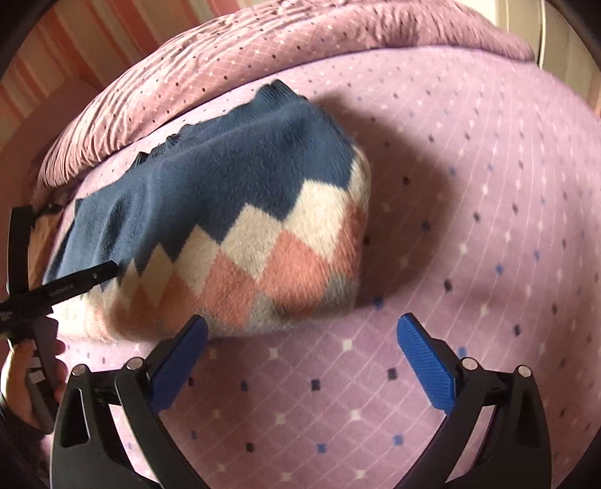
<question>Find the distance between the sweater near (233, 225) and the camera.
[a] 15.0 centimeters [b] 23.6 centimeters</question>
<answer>[a] 15.0 centimeters</answer>
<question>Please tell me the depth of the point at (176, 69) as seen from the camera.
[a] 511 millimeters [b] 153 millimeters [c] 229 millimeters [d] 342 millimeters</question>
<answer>[d] 342 millimeters</answer>
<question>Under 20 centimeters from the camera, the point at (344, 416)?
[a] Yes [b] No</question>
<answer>[a] Yes</answer>
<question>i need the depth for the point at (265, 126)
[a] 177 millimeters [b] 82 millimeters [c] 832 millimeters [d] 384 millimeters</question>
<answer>[a] 177 millimeters</answer>
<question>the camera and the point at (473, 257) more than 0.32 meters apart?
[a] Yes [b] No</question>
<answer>[b] No</answer>
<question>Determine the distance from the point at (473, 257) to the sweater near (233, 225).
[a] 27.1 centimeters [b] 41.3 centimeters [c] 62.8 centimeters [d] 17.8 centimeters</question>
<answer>[d] 17.8 centimeters</answer>
